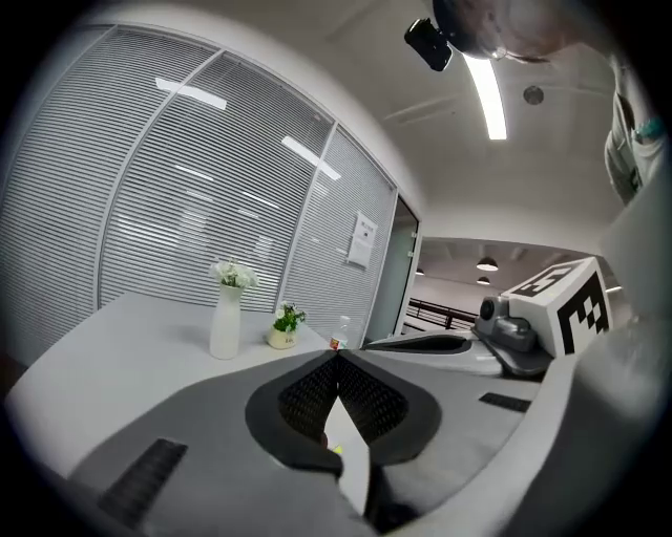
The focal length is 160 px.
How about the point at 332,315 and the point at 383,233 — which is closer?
the point at 332,315

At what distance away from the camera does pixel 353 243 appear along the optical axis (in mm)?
1496

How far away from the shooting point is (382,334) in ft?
8.41

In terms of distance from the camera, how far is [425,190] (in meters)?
2.58

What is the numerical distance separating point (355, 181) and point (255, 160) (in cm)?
94.2

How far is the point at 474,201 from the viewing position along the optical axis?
6.525 feet

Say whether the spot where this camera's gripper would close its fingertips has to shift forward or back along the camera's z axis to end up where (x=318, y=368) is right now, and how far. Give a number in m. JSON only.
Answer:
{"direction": "back", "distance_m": 0.028}

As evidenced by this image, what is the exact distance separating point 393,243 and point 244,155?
256.2cm

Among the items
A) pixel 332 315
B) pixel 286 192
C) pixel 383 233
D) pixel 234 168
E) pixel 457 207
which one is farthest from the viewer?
pixel 457 207

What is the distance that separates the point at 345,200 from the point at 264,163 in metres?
0.77

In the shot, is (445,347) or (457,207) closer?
(445,347)

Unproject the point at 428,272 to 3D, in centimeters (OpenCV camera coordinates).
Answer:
(291.1, 13.7, 465.8)

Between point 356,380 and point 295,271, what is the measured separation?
110.3 cm

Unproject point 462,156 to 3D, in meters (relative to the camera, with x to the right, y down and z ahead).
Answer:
(2.052, -1.843, 1.871)

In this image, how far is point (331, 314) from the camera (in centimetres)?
141.6

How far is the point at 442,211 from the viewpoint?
7.841 ft

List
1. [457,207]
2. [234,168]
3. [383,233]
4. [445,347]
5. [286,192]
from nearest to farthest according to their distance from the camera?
[445,347] < [234,168] < [286,192] < [383,233] < [457,207]

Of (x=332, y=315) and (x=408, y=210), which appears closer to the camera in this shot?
(x=332, y=315)

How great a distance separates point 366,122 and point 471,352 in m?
2.21

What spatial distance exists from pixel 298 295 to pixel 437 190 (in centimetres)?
304.7

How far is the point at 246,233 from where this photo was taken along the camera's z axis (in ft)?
2.84

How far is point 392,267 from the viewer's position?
2.70 m

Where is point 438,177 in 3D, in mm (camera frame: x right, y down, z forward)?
(1951, -1764, 2524)

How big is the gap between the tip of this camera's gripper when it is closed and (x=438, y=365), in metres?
0.06

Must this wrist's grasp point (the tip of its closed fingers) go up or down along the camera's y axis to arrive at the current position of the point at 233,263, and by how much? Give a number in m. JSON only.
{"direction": "up", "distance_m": 0.066}

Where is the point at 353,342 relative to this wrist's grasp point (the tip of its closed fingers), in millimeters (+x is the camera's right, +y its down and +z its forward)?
(163, 794, 1573)

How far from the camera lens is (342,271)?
145.5 centimetres
